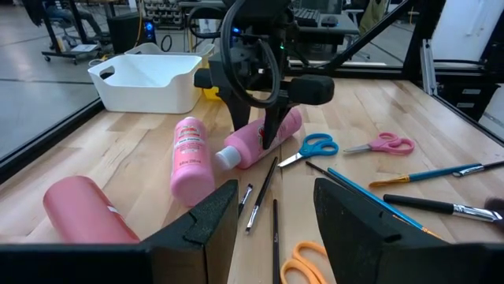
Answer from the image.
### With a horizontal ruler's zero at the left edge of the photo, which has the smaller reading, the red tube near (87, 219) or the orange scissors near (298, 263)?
the red tube

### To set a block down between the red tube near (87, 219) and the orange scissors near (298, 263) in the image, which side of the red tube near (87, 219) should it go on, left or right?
right

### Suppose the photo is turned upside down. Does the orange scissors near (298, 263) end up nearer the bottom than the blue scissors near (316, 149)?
no

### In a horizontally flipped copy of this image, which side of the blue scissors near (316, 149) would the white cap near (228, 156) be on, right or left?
right

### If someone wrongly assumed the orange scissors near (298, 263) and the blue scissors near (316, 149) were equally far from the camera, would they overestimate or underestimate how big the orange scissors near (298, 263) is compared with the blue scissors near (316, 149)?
overestimate

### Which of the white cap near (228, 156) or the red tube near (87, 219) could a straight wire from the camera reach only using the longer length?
the white cap

